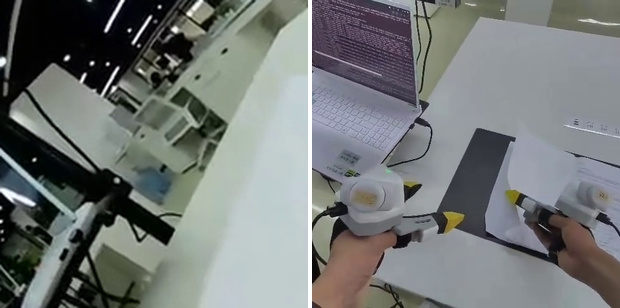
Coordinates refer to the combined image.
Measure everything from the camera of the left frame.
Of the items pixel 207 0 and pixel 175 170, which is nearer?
pixel 175 170

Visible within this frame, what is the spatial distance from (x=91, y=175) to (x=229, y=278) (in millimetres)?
324

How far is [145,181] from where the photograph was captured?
4015 mm

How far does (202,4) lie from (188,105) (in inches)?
117.48

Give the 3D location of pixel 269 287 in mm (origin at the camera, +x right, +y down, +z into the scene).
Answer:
(84, 95, 219)

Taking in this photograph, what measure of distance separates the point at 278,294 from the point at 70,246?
23.4cm

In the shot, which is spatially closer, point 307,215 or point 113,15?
point 307,215

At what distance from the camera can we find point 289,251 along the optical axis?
0.227 meters

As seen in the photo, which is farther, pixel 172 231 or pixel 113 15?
pixel 113 15

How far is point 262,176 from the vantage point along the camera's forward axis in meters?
0.359

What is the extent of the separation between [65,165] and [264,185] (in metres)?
0.323

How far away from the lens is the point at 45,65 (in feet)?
16.886

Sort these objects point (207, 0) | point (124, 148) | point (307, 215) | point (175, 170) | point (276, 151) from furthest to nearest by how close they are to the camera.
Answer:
1. point (207, 0)
2. point (124, 148)
3. point (175, 170)
4. point (276, 151)
5. point (307, 215)

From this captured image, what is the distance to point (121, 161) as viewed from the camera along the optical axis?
4.443 metres

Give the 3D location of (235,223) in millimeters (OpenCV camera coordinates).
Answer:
(86, 72, 340)

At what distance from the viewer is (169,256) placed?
0.447 m

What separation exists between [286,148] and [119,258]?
1608 millimetres

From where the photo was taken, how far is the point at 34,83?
478.0 cm

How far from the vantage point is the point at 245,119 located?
0.577 meters

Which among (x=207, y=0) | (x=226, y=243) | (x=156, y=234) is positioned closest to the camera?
(x=226, y=243)

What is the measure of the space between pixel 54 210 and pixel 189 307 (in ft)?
0.667

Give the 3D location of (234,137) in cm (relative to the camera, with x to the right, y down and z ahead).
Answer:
(13.4, -3.1, 55.8)

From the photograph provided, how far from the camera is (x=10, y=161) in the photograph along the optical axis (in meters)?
0.357
